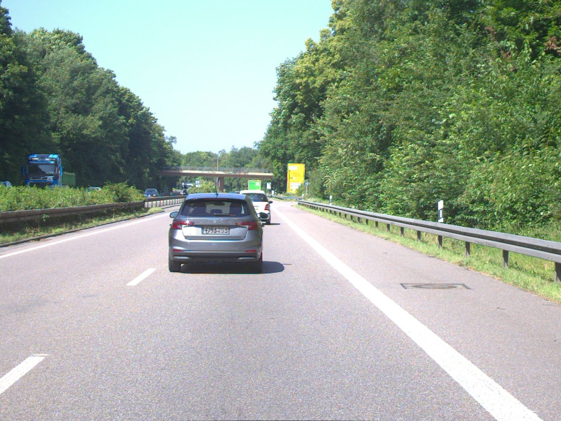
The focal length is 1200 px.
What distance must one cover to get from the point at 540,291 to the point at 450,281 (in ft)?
6.54

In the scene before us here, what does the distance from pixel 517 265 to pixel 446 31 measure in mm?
22706

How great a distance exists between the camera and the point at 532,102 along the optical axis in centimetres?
3350

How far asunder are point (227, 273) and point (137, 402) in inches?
514

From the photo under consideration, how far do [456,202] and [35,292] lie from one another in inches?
761

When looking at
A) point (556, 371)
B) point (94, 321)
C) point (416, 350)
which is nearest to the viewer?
point (556, 371)

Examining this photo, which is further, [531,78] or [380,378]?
[531,78]

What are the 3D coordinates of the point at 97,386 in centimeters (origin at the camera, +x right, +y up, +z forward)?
(-140, -135, 924)

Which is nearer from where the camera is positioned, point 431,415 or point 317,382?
point 431,415

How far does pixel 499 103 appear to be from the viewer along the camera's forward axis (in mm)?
34780

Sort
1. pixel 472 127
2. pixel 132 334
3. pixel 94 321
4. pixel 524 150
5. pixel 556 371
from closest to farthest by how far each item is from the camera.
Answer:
1. pixel 556 371
2. pixel 132 334
3. pixel 94 321
4. pixel 524 150
5. pixel 472 127

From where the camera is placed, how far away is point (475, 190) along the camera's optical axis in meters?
33.2

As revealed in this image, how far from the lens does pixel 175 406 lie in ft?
27.9

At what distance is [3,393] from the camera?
29.3 ft

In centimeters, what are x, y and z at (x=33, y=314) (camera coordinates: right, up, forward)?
(-297, -124, 1442)

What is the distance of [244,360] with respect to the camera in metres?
10.8

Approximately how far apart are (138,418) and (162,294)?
9.21 m

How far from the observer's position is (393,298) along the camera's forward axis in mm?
17246

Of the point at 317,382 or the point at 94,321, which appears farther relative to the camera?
the point at 94,321

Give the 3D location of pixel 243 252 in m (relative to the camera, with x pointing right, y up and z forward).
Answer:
(-0.62, -0.70, 20.21)

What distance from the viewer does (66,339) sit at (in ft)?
40.2

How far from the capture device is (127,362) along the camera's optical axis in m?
10.6

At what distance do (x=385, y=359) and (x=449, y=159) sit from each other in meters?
28.5
